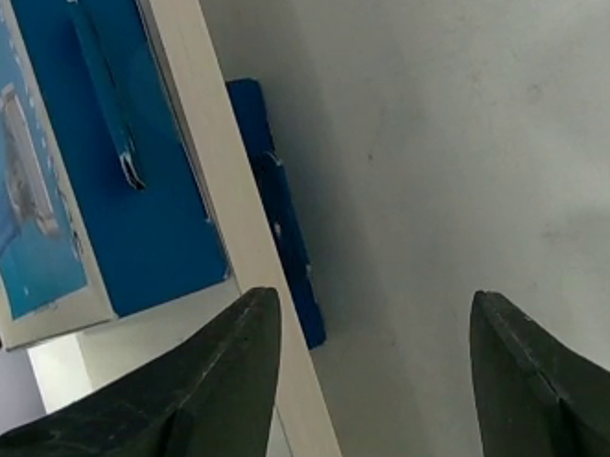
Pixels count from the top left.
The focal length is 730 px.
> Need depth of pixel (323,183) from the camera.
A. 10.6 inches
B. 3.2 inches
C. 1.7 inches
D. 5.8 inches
A. 10.6 inches
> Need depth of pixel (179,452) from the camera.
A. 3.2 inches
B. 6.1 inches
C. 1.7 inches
A. 3.2 inches
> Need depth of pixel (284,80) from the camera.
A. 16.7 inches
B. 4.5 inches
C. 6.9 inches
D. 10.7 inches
D. 10.7 inches
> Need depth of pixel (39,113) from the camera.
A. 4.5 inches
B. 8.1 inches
B. 8.1 inches
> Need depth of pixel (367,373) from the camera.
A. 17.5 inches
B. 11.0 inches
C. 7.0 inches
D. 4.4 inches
B. 11.0 inches
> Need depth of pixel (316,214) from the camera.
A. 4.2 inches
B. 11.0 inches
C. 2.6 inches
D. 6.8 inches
B. 11.0 inches
